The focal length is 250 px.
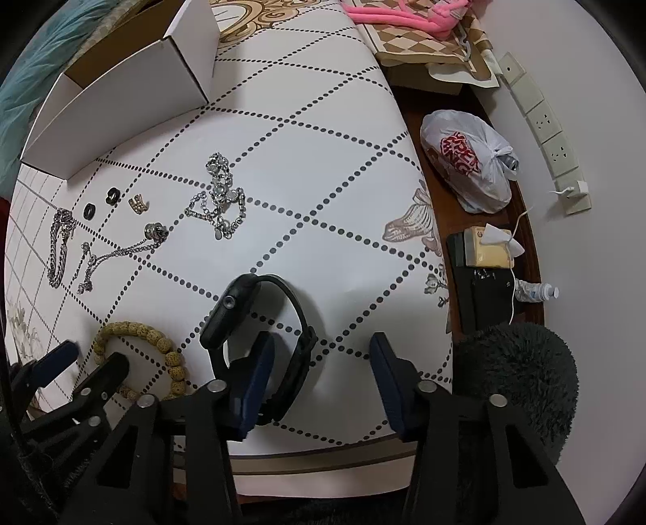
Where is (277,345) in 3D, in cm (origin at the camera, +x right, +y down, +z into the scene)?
(-2.3, 3.8, 12.7)

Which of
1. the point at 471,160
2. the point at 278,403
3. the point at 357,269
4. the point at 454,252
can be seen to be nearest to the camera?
the point at 278,403

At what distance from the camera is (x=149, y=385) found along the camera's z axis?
0.125 m

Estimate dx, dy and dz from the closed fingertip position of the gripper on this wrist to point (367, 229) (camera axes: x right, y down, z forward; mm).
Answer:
(23, -60, 1)

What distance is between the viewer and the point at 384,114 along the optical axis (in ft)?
0.439

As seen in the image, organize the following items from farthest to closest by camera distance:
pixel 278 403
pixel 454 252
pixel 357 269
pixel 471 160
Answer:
pixel 454 252, pixel 471 160, pixel 357 269, pixel 278 403

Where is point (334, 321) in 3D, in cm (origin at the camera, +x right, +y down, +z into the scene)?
(0.7, 2.4, 12.7)

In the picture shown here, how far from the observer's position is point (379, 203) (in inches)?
5.13

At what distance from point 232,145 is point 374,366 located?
0.488 ft

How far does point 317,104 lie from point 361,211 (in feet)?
0.263

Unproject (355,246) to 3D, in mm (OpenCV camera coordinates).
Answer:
(18, -15, 129)

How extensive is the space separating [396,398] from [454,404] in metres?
0.021

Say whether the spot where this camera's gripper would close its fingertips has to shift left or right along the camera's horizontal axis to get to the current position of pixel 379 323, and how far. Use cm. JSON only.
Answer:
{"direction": "right", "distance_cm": 3.0}

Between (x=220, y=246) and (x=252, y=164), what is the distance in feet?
0.169

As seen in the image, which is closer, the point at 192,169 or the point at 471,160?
the point at 192,169

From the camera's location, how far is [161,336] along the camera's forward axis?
12.4cm

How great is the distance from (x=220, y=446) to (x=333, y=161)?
141 millimetres

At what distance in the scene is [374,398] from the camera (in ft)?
0.410

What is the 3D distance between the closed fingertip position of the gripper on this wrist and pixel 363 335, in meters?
0.021

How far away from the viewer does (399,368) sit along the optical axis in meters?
0.089

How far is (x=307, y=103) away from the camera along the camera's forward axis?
0.441 ft

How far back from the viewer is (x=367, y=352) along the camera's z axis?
0.127 m

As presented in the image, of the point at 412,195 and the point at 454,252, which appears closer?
the point at 412,195

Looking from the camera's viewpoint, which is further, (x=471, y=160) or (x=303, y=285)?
(x=471, y=160)

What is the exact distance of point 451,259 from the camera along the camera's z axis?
1.826ft

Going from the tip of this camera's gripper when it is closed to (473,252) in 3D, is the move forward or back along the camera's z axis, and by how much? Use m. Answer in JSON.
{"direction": "forward", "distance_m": 0.375}

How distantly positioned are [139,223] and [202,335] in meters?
0.098
